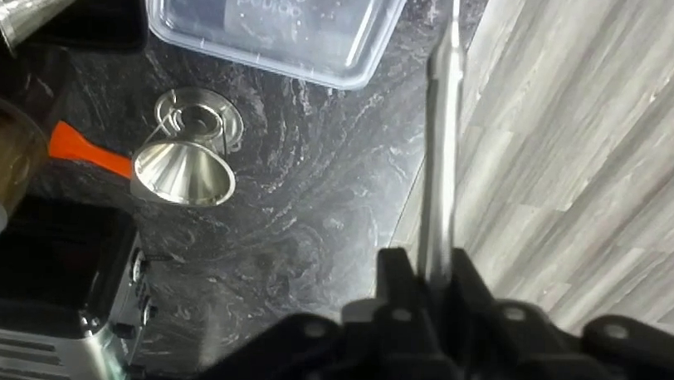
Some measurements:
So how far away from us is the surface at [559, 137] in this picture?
1920 millimetres.

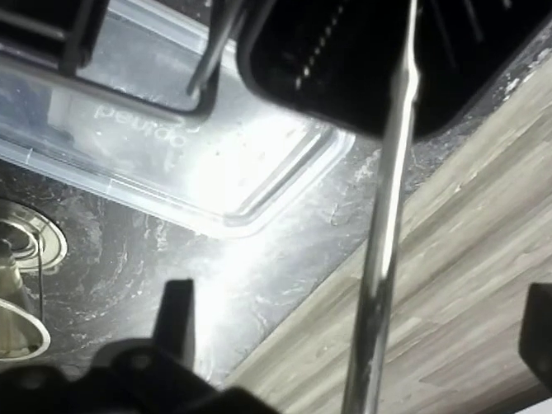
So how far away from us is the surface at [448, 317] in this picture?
2416 millimetres.

